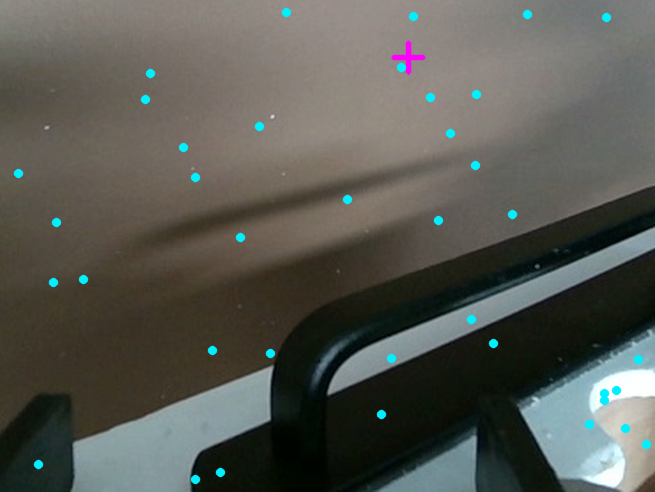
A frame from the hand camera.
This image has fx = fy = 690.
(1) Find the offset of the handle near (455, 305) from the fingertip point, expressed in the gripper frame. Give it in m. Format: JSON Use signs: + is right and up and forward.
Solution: {"right_m": 0.044, "up_m": 0.024, "forward_m": 0.006}
